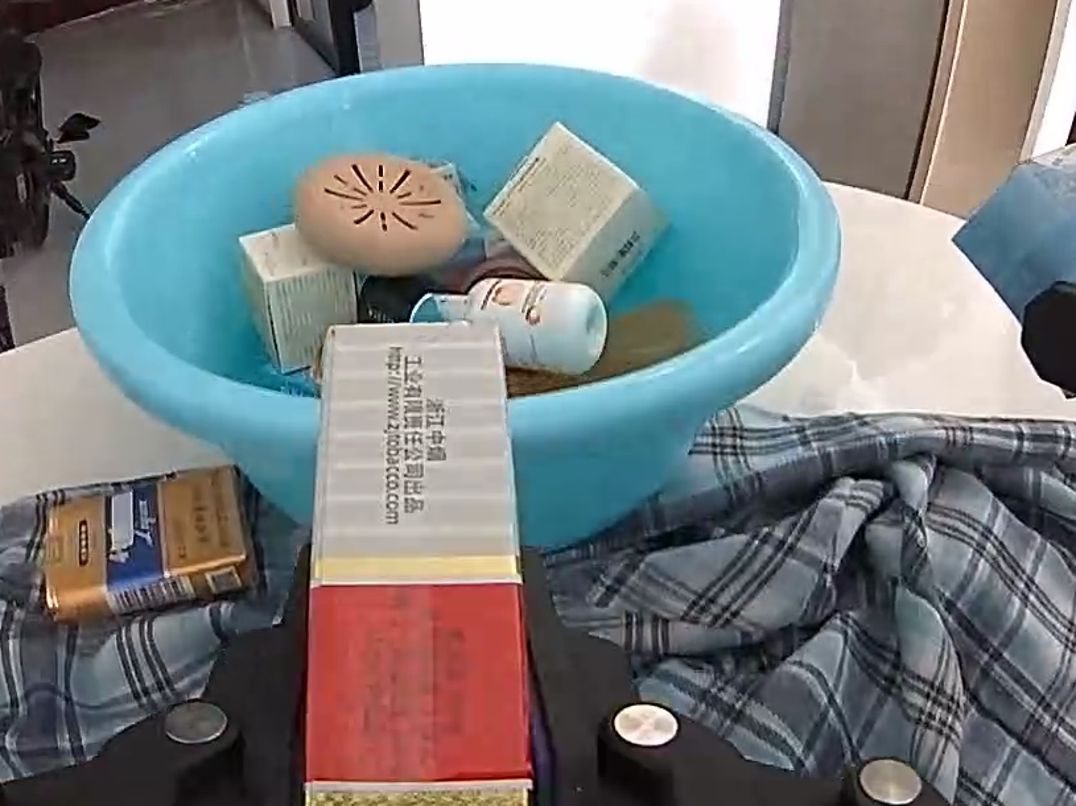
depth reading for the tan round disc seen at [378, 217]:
361 mm
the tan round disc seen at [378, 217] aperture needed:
78 mm
